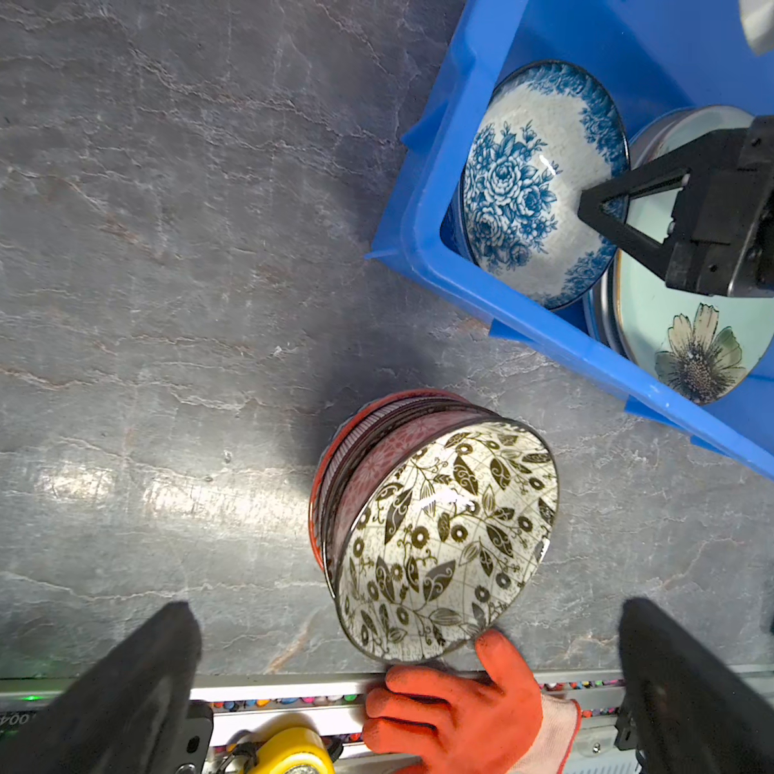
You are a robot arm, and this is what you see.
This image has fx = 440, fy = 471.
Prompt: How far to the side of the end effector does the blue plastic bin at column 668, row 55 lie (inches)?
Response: Right by 7.7 inches.

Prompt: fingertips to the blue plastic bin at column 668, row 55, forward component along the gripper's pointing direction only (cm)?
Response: Approx. 30.9 centimetres.

